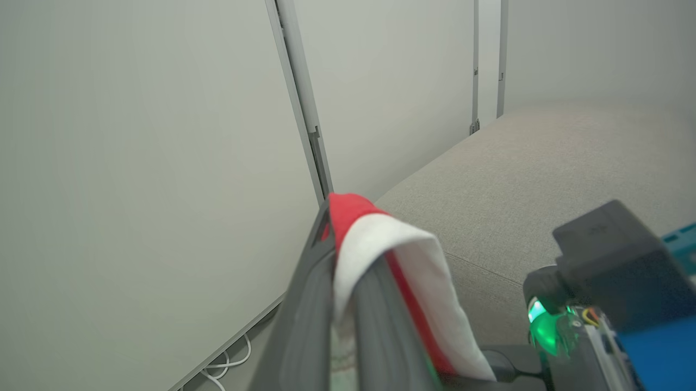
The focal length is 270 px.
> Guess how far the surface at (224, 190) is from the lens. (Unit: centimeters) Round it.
about 61 cm
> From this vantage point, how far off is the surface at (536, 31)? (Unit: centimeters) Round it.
about 109 cm
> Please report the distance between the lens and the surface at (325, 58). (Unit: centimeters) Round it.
about 73 cm
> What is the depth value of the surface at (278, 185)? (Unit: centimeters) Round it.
about 71 cm
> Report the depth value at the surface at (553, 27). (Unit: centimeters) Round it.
about 104 cm
